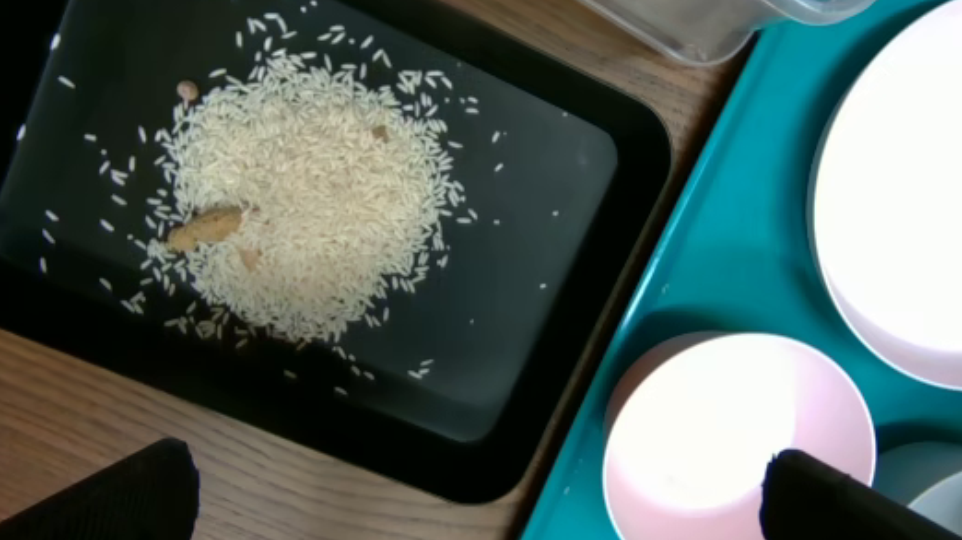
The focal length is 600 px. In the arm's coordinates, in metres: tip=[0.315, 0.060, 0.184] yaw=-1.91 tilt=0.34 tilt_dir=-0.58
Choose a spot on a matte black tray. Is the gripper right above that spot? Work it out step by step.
Matte black tray: at (500, 317)
Going straight down, the gripper lands at: (447, 281)
Gap right in the image ≈ 0.025 m
Gap up in the image ≈ -0.018 m
Image right, in the arm's axes = (cos(yaw), sin(yaw)) = (cos(-1.91), sin(-1.91)) = (-0.333, -0.943)
Image up, in the arm's axes = (-sin(yaw), cos(yaw)) = (0.943, -0.333)
Move = gap right * image right + gap up * image up = 0.025 * (-0.333, -0.943) + (-0.018) * (0.943, -0.333) = (-0.025, -0.018) m
New position = tip + move = (0.315, 0.060) + (-0.025, -0.018) = (0.290, 0.042) m
Length of the move = sqrt((-0.025)^2 + (-0.018)^2) = 0.031 m
Lined up (within 0.02 m)? 0.031 >= 0.02, so no
